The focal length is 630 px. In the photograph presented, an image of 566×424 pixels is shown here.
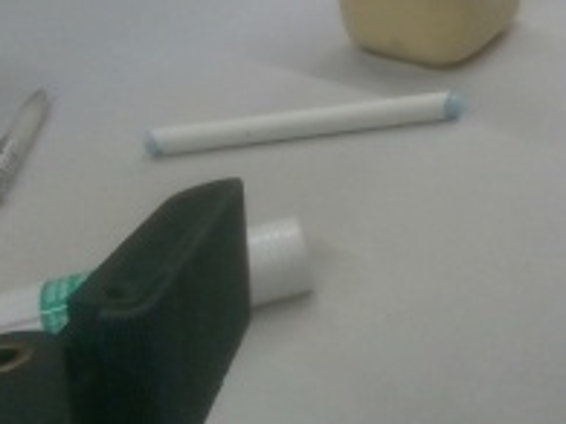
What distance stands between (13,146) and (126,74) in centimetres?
8.5

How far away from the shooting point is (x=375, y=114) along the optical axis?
11.38 inches

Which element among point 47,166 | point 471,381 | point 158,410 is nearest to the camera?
point 158,410

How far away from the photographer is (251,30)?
40.2cm

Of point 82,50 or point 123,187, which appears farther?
point 82,50

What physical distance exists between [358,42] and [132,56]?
0.466 feet

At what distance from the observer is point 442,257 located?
8.66 inches

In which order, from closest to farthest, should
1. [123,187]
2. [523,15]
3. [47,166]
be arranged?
[123,187] < [47,166] < [523,15]

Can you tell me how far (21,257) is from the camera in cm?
26.9

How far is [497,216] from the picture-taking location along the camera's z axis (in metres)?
0.230

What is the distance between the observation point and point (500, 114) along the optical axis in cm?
28.1

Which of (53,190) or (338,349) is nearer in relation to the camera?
(338,349)

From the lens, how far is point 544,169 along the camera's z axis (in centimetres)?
24.4

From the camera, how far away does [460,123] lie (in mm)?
282

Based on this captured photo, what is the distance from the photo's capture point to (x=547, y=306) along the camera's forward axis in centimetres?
19.4

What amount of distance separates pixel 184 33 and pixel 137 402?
14.68 inches

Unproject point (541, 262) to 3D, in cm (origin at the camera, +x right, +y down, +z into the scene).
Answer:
(8.9, 1.8, 20.8)

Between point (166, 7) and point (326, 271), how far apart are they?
29.9 cm

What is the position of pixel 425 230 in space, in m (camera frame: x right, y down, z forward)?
(0.054, 0.007, 0.232)

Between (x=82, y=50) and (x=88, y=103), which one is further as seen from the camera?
(x=82, y=50)

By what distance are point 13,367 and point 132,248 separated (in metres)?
0.020

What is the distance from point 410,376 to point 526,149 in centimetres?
12.2

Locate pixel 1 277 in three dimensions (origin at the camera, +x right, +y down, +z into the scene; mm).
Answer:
(-104, 24, 262)
